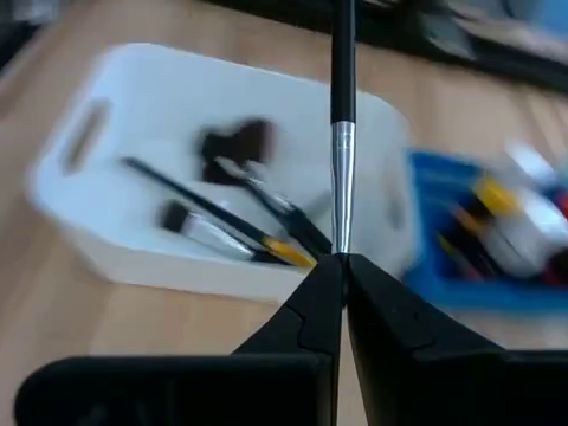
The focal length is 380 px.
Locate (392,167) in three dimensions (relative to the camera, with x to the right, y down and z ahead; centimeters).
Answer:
(7.4, -3.1, 25.7)

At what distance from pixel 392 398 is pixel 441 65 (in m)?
0.490

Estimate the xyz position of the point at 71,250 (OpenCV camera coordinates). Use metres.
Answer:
(-0.136, 0.024, 0.257)

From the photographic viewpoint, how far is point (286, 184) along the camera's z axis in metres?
0.313

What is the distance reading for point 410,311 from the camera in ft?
0.233

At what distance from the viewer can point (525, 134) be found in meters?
0.416

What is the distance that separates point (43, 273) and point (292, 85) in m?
0.202

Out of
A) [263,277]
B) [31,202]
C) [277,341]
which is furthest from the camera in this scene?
[31,202]

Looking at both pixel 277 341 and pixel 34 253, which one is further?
pixel 34 253

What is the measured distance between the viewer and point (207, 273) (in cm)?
23.3

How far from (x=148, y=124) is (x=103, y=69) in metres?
0.050

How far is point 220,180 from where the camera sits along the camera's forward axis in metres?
0.301

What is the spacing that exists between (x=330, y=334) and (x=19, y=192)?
0.284 m

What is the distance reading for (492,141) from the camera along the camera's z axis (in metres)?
0.399

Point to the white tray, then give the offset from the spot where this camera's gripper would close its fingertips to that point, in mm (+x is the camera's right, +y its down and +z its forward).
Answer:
(78,225), offset (-118, -12, 85)

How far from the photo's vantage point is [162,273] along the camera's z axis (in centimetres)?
23.7

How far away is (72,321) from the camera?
9.13 inches

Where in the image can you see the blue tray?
(440, 266)

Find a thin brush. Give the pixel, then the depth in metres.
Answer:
(341, 130), 0.113 metres

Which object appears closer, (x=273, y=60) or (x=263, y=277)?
(x=263, y=277)
